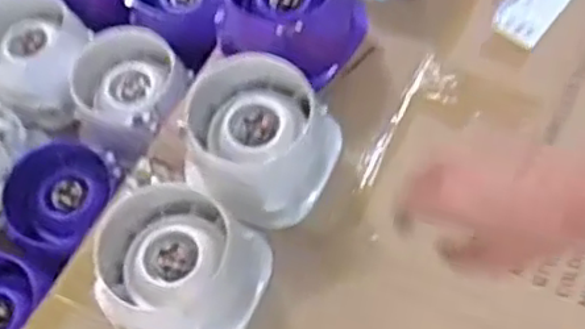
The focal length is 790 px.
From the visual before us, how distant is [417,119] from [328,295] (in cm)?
19.8

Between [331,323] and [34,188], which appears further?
[34,188]

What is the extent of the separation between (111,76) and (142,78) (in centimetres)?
3.4

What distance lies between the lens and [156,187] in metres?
0.69

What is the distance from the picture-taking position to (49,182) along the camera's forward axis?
841 millimetres

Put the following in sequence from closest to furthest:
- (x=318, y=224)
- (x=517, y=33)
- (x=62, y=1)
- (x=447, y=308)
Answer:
(x=447, y=308)
(x=318, y=224)
(x=517, y=33)
(x=62, y=1)

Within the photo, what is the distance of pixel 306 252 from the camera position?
73.2 centimetres

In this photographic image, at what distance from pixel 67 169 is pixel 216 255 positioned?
24.4cm

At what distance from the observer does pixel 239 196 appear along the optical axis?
0.73m

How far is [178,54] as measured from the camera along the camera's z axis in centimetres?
89.3

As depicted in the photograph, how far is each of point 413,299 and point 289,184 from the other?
150mm

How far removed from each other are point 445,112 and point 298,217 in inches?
7.06

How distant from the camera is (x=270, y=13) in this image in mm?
790

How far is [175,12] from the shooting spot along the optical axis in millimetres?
917

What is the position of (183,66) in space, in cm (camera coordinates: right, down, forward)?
(-12.0, -10.9, 89.4)

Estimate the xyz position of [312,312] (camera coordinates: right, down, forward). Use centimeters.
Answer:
(1.8, 13.2, 70.0)

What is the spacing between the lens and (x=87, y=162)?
0.84 meters

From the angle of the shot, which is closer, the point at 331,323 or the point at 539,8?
the point at 331,323

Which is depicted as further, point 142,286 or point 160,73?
point 160,73

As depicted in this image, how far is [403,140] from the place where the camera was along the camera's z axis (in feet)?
2.52

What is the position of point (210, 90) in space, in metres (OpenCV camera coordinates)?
(-0.077, -0.070, 0.753)

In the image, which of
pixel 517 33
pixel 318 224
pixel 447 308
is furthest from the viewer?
pixel 517 33
